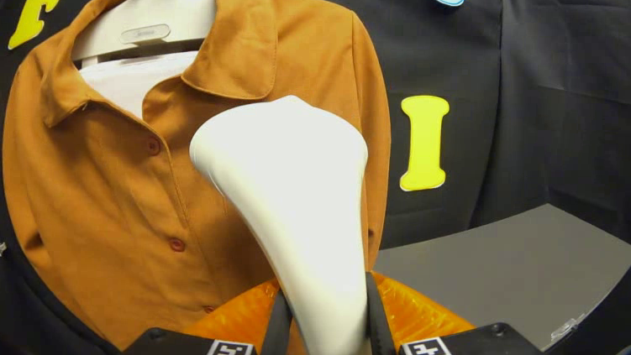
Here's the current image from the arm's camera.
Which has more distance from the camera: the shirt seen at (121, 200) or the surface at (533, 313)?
the surface at (533, 313)
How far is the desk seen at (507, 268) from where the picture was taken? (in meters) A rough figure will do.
roughly 0.34 m
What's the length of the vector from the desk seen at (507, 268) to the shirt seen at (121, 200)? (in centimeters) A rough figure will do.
roughly 51 cm
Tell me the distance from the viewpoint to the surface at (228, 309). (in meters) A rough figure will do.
roughly 0.10 m
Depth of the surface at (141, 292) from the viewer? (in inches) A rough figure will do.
roughly 9 in
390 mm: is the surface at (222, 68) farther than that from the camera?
no
